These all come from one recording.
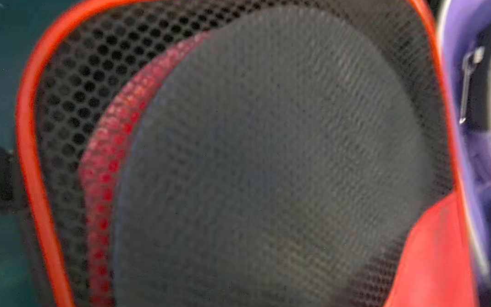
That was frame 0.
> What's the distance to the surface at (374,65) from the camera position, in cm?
11.8 cm
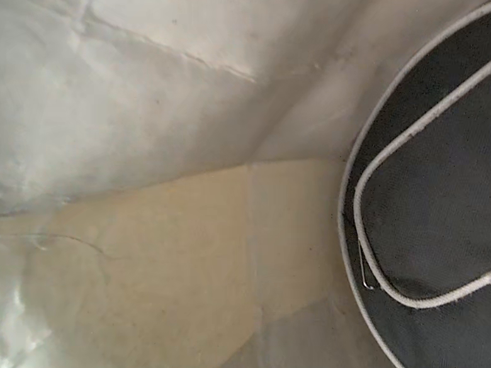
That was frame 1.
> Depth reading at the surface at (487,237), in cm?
18.0 cm
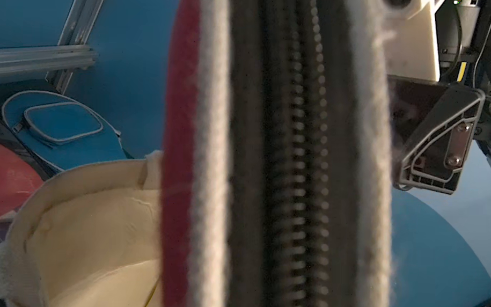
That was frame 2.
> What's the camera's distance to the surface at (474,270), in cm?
67.1 cm
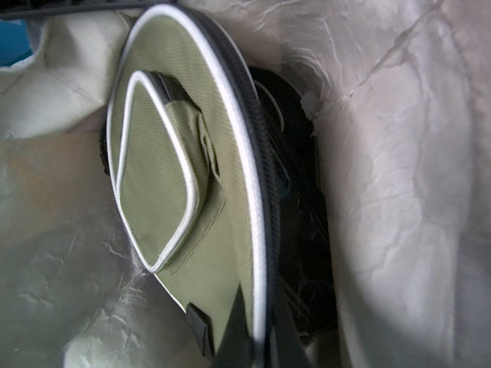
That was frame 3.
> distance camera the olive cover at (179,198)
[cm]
12.4 cm
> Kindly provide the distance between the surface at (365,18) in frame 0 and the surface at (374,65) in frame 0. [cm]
1.7 cm
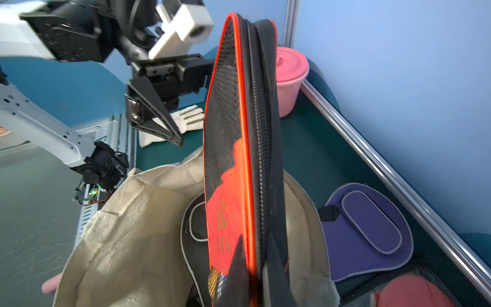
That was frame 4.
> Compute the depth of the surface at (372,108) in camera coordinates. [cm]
53.8 cm
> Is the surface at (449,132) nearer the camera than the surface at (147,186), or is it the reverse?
The surface at (147,186)
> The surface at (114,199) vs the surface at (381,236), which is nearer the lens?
The surface at (114,199)
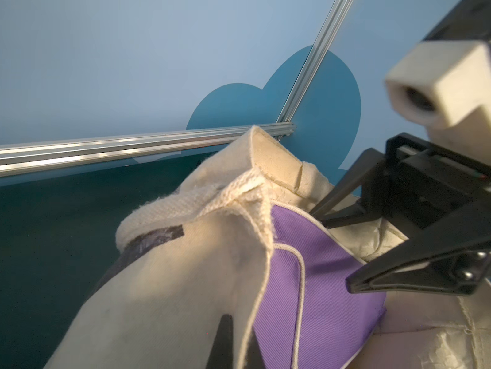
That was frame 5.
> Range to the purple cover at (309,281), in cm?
17.7 cm
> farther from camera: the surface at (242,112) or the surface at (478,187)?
The surface at (242,112)
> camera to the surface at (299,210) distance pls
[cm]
16.3 cm
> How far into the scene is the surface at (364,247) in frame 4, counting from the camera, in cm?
45.3 cm
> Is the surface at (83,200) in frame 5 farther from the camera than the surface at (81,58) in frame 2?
No
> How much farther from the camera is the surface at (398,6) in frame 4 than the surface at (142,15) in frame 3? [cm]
29.4 cm
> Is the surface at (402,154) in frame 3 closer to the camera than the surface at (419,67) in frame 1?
Yes
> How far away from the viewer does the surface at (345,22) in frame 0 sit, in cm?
11.3 cm
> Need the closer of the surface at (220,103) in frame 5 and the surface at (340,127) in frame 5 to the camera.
The surface at (220,103) in frame 5
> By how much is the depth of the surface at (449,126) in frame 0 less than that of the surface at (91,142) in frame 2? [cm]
51.6 cm
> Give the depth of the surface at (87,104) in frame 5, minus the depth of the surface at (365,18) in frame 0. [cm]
22.8 cm
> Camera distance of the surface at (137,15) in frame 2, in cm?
71.3 cm
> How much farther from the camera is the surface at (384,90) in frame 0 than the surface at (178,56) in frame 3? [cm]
2.8 cm
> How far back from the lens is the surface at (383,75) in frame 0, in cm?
12.0 cm
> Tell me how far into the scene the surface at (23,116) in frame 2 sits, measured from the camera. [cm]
58.7 cm
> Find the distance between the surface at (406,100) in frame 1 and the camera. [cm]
22.4 cm
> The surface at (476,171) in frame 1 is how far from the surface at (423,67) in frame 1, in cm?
6.2 cm
